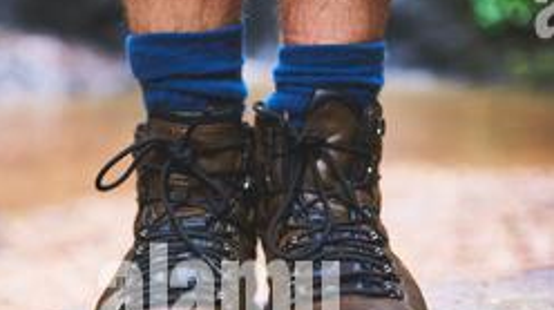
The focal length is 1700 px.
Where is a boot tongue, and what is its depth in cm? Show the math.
Position in the image: (204, 139)
Edges: (150, 119), (242, 155)
Size in the image = √((242 - 150)² + (155 - 119)²) = 99 px
Real size ≈ 7.1 cm
Depth = focal length · real size / size in the image = 1700 · 7.1 / 99 = 121.9 cm
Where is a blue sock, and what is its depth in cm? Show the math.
Position in the image: (188, 70)
Edges: (130, 63), (240, 74)
Size in the image = √((240 - 130)² + (74 - 63)²) = 111 px
Real size ≈ 7.9 cm
Depth = focal length · real size / size in the image = 1700 · 7.9 / 111 = 121.0 cm
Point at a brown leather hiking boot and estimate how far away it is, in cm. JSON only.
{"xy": [345, 235], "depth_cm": 119.4}
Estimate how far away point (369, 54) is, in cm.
121.5
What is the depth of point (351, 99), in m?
1.209
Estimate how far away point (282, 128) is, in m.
1.221
